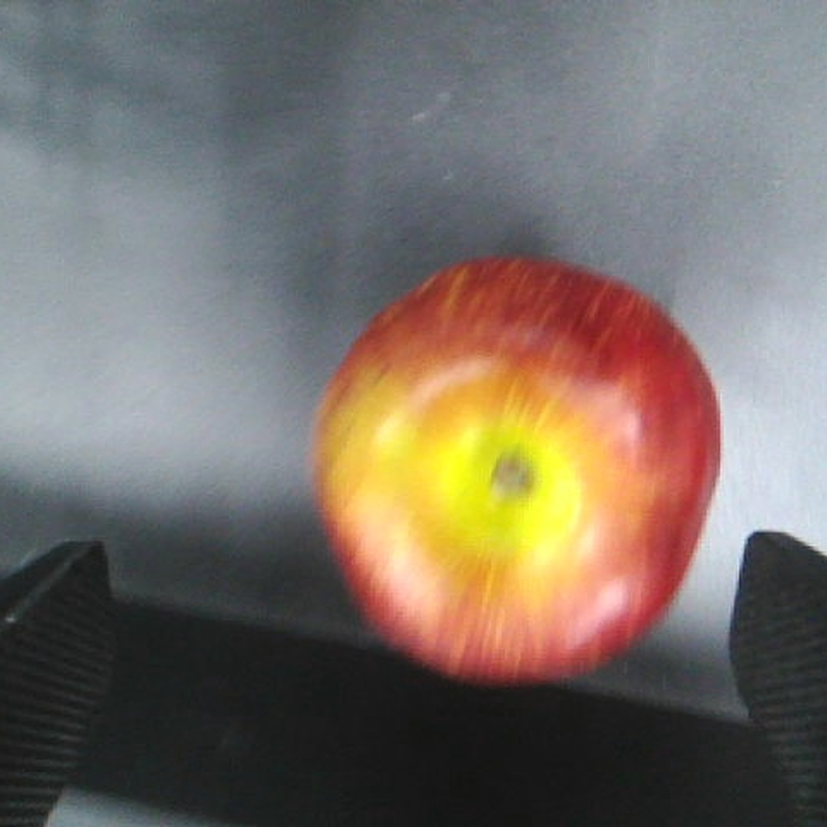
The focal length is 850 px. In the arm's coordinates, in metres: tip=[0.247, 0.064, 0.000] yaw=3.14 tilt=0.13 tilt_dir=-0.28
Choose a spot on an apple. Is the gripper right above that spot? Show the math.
Apple: at (517, 471)
Going straight down, the gripper lands at: (437, 541)
Gap right in the picture ~ 0.012 m
Gap up in the picture ~ 0.013 m
Picture right, in the arm's axes = (cos(yaw), sin(yaw)) = (cos(3.14), sin(3.14)) = (-1.000, 0.002)
Picture up, in the arm's axes = (-sin(yaw), cos(yaw)) = (-0.002, -1.000)
Move = gap right * picture right + gap up * picture up = 0.012 * (-1.000, 0.002) + 0.013 * (-0.002, -1.000) = (-0.012, -0.013) m
Goal = tip + move = (0.247, 0.064) + (-0.012, -0.013) = (0.235, 0.051) m
Distance to move = sqrt((-0.012)**2 + (-0.013)**2) = 0.018 m
Lined up (within 0.02 m)? 0.018 < 0.02, so yes
